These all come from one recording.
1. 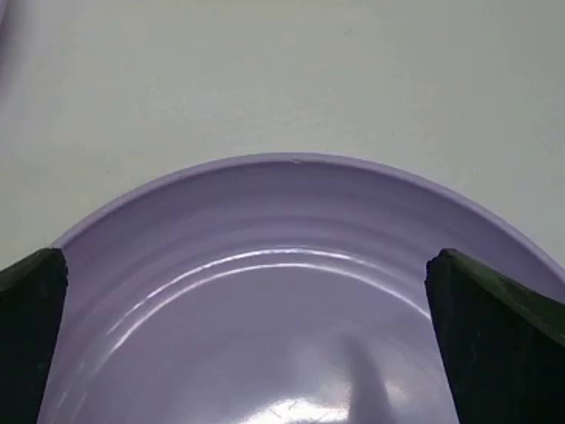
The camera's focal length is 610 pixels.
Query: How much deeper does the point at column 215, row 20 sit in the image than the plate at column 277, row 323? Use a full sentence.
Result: From the camera, the point at column 215, row 20 is more distant than the plate at column 277, row 323 by 5.1 centimeters.
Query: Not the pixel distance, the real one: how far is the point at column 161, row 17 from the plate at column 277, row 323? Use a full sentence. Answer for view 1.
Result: The point at column 161, row 17 and the plate at column 277, row 323 are 13.4 centimeters apart.
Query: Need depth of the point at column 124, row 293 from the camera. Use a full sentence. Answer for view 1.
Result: The point at column 124, row 293 is at a depth of 18.8 centimeters.
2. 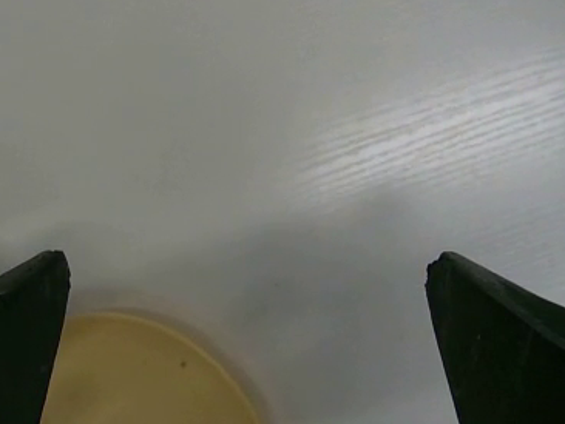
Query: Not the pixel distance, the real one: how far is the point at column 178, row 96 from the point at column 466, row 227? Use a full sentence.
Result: From the point at column 178, row 96 to the point at column 466, row 227 it is 18.5 centimeters.
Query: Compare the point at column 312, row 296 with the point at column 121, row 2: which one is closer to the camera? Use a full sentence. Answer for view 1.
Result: Depth-wise, of the point at column 312, row 296 and the point at column 121, row 2, the nearer is the point at column 312, row 296.
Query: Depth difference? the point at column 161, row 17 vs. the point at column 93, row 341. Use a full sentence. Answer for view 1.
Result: The extra depth of the point at column 161, row 17 over the point at column 93, row 341 is 6.1 centimeters.
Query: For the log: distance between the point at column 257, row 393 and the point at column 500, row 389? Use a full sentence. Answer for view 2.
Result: The distance of the point at column 257, row 393 from the point at column 500, row 389 is about 26.8 centimeters.
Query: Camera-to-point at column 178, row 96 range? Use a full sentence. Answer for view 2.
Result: In camera coordinates, the point at column 178, row 96 has a depth of 36.5 centimeters.
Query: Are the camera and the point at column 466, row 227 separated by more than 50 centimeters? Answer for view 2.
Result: No.
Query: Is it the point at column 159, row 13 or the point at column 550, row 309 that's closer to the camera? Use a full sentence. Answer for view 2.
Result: In the comparison between the point at column 159, row 13 and the point at column 550, row 309, the closer to the camera is the point at column 550, row 309.
